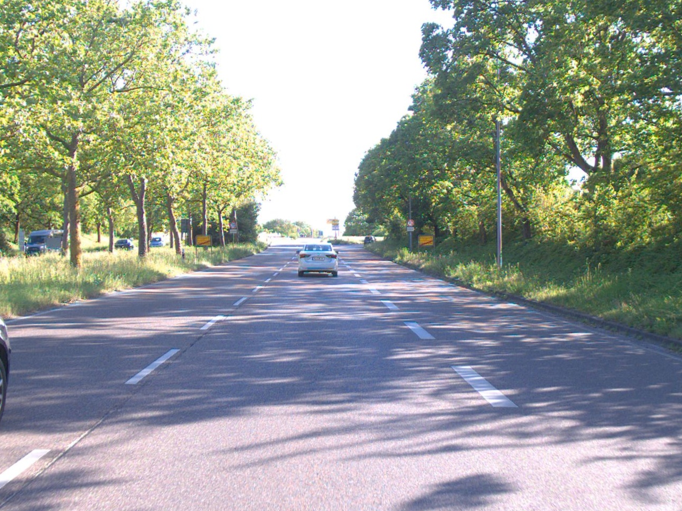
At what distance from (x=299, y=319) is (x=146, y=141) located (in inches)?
822

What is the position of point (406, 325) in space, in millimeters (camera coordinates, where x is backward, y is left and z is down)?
(-17159, -1304, 1330)

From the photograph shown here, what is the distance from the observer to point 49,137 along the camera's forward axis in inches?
1328

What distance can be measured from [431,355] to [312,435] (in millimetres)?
5489

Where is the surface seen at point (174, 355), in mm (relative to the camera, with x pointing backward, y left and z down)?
(-12297, 2376, 1357)

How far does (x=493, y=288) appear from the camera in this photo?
2860 centimetres

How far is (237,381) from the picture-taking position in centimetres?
995

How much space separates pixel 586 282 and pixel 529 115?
5.16 metres

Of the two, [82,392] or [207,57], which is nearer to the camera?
[82,392]

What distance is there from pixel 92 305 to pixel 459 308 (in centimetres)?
931

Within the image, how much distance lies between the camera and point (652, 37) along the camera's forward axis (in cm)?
2106

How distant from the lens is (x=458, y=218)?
55600mm

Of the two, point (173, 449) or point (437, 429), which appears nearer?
point (173, 449)

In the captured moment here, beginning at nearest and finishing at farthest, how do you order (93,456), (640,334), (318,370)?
(93,456) → (318,370) → (640,334)

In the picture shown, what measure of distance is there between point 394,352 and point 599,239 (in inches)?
704

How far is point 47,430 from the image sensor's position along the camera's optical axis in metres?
7.34

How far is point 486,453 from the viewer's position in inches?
260

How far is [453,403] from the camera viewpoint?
28.4ft

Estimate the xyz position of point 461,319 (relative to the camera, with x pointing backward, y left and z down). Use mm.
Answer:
(-18624, -2608, 1331)

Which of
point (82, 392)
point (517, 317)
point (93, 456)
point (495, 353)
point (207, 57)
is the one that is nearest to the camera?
point (93, 456)

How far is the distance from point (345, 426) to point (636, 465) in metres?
2.46

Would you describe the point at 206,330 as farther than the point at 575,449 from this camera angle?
Yes

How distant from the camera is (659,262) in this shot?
78.2 ft
